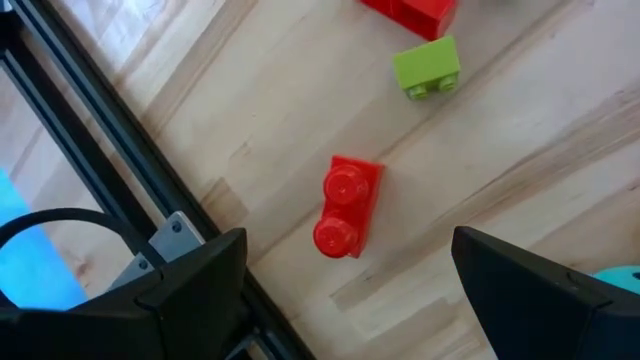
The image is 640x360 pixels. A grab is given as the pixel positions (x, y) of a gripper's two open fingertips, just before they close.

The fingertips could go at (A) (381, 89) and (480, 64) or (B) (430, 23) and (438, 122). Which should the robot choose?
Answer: A

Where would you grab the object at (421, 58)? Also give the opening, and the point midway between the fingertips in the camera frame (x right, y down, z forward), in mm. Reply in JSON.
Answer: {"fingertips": [[383, 89], [478, 62]], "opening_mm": 55, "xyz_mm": [64, -63, 194]}

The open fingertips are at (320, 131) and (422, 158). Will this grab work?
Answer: No

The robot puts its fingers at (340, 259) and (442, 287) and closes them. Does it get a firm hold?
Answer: No

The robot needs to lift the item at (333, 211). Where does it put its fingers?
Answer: [[316, 195], [388, 215]]

